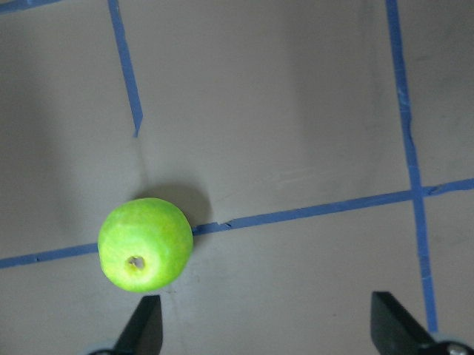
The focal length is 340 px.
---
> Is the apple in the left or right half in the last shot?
left
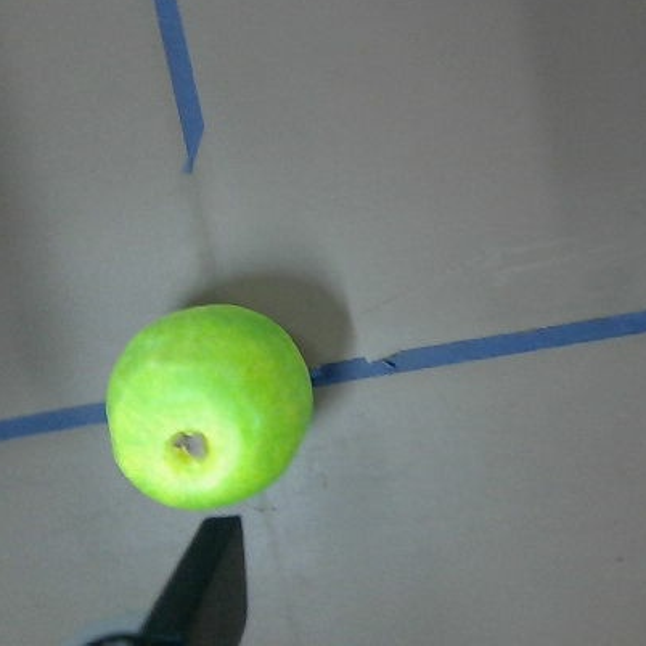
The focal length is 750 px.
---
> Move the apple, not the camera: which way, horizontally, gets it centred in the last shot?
right
